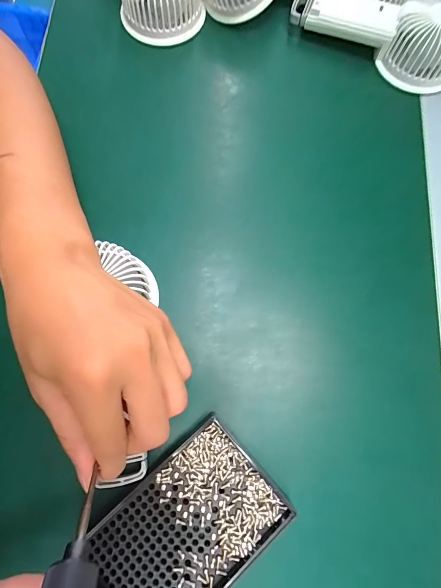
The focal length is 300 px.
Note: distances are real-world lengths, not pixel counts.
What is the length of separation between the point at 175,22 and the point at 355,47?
0.188 metres

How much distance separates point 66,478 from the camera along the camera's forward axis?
24.5 centimetres

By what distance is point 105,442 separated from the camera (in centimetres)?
14.3

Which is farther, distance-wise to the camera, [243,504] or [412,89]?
[412,89]

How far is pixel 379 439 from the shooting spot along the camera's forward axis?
0.599m

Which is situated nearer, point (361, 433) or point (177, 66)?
point (177, 66)

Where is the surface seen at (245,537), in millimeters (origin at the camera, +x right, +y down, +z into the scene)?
(17, 174, 199)

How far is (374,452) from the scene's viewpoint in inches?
23.50

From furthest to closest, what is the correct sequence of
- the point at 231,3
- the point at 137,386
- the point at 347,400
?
1. the point at 347,400
2. the point at 231,3
3. the point at 137,386

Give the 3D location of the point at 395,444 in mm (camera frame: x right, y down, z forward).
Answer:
(342, 303, 584)

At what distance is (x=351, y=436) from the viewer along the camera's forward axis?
62.3cm

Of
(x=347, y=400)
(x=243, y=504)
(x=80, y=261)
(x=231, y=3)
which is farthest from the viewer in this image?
(x=347, y=400)

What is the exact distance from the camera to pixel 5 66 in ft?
0.748

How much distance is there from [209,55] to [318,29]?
0.376ft

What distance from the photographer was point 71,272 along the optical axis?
0.557ft

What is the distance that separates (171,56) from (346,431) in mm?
703

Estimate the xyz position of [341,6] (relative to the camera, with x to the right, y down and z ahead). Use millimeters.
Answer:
(127, -302, 351)

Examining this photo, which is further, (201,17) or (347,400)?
(347,400)

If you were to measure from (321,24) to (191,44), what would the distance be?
0.135 m

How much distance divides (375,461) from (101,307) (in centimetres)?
66.3

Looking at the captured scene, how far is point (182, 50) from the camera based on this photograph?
1.138ft

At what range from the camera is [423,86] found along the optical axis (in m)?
0.335
